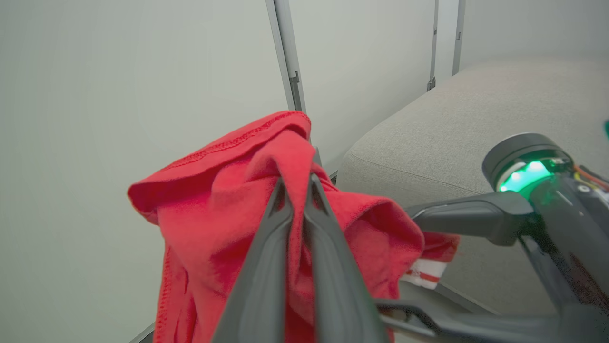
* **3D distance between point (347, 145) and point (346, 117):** 0.114 meters.
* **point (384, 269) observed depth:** 0.099 meters.
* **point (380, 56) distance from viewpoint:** 0.962 meters.
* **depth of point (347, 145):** 0.950 meters.
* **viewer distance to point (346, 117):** 0.902 meters.
